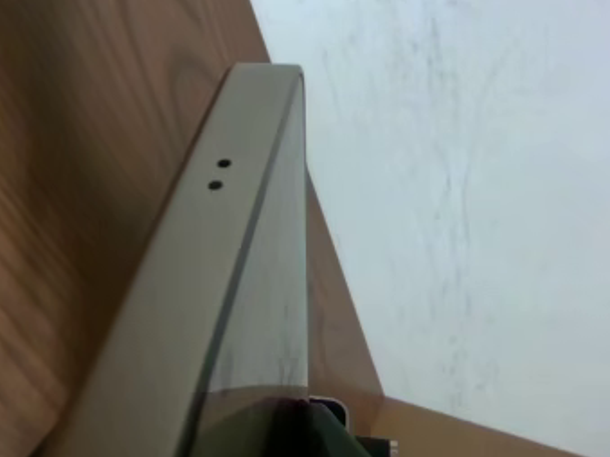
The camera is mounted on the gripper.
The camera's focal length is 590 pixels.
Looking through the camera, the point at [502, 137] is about 499 millimeters away.
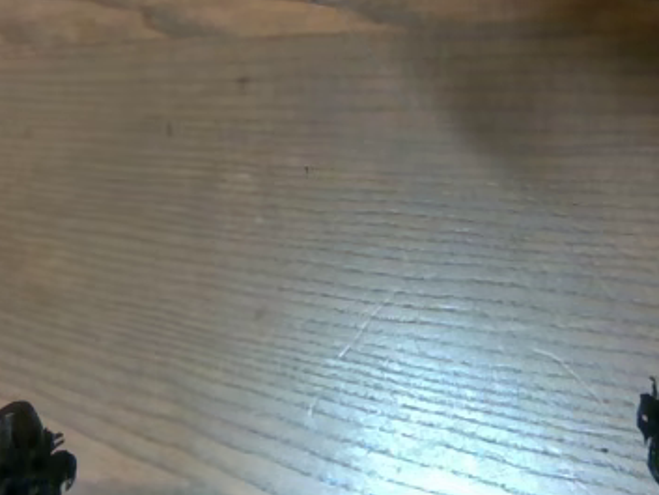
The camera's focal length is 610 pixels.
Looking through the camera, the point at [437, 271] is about 203 millimeters away.
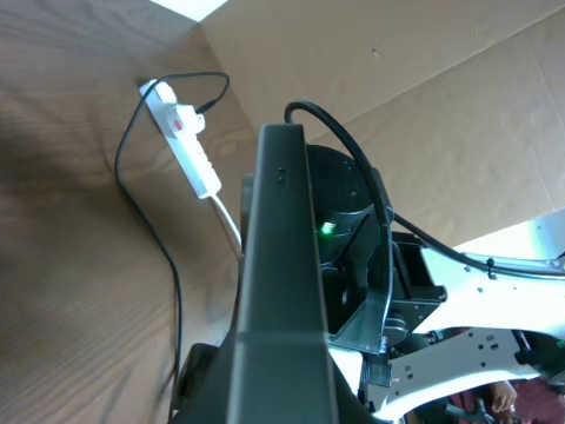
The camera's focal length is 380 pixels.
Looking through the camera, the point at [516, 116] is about 852 millimeters away.
